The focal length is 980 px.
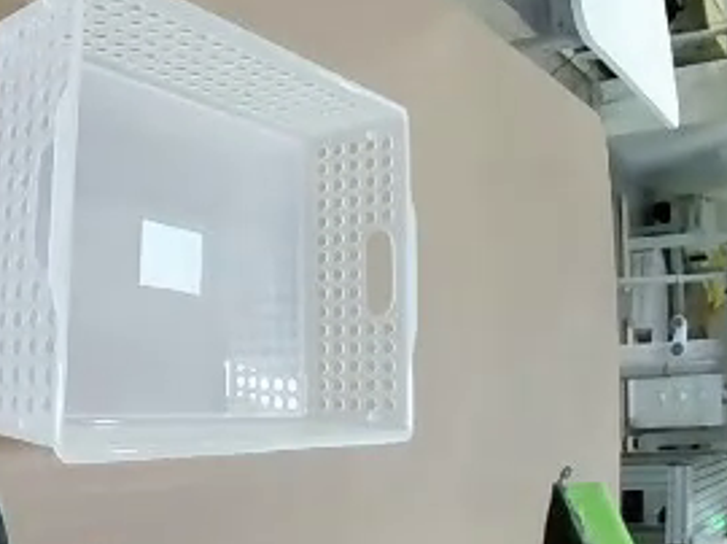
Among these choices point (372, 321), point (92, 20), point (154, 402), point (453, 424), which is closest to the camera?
point (92, 20)

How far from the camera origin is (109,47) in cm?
47.0

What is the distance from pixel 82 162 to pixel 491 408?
0.514 m

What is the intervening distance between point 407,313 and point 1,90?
0.291 m

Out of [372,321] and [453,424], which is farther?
[453,424]

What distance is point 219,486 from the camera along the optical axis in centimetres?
55.4

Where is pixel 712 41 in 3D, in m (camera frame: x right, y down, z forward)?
(1.490, -0.947, 3.875)

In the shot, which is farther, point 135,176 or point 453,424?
point 453,424

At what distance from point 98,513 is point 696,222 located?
3.823 m

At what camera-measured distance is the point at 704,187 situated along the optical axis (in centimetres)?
396.8

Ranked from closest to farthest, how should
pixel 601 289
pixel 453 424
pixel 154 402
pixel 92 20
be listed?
pixel 92 20 → pixel 154 402 → pixel 453 424 → pixel 601 289

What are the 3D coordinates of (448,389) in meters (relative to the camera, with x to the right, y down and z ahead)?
(0.071, 0.097, 0.806)

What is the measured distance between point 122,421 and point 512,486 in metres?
0.519

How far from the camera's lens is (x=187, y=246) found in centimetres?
54.3

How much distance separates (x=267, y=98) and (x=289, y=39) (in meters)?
0.098

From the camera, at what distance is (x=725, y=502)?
2.471m

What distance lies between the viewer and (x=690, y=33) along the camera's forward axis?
390.5 centimetres

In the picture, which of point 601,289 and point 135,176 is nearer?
point 135,176

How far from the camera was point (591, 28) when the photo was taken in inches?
52.22

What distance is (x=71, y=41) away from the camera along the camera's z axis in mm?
380

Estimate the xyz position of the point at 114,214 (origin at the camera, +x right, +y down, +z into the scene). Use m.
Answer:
(-0.130, -0.030, 0.497)

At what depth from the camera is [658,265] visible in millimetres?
3870

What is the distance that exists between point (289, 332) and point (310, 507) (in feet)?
0.387
